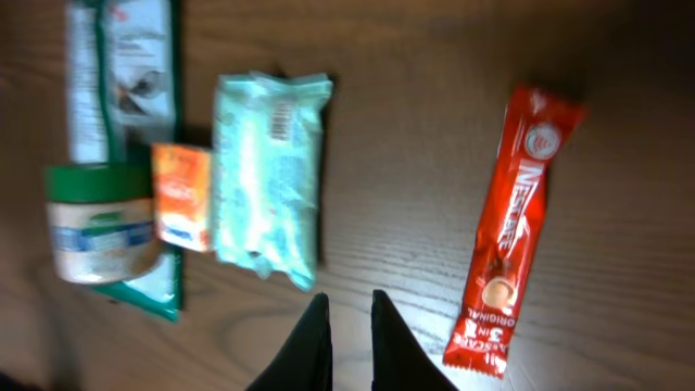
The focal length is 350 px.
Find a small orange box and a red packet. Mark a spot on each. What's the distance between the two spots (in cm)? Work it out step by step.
Small orange box: pixel (179, 161), depth ≈ 24.8 cm
Red packet: pixel (541, 121), depth ≈ 16.1 cm
Gap in the image plane ≈ 20.7 cm
Depth gap = 24.8 − 16.1 = 8.7 cm
Distance = √(gap in the image plane² + depth gap²) = √(20.7² + 8.7²) = 22.5 cm
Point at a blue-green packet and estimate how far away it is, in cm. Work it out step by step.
Pixel: (268, 131)
Edge pixels: (257, 274), (275, 78)
Size in pixels = √((275 − 257)² + (274 − 78)²) = 197 px
Actual size ≈ 13.3 cm
Distance = focal length × actual size ÷ size in pixels = 350 × 13.3 ÷ 197 = 23.6 cm
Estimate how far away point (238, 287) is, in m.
0.279
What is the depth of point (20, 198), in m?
0.408
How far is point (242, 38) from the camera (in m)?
0.246
